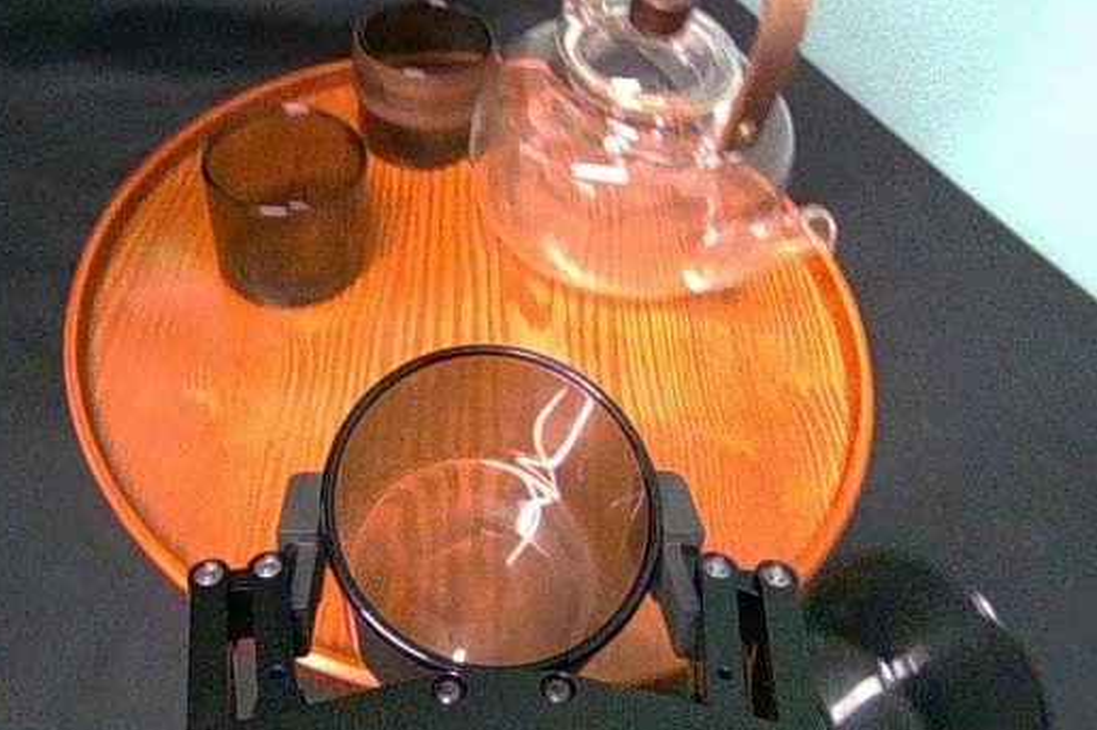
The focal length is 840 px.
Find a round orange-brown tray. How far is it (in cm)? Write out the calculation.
Pixel: (207, 394)
Edges: (66, 327), (856, 314)
Size in pixels = sqrt((856 - 66)**2 + (327 - 314)**2) = 790 px
Physical size ~ 32.7 cm
Depth = focal length * physical size / size in pixels = 840 * 32.7 / 790 = 34.8 cm
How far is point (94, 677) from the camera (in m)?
0.256
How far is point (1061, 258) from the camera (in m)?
0.419
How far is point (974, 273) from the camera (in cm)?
40.7
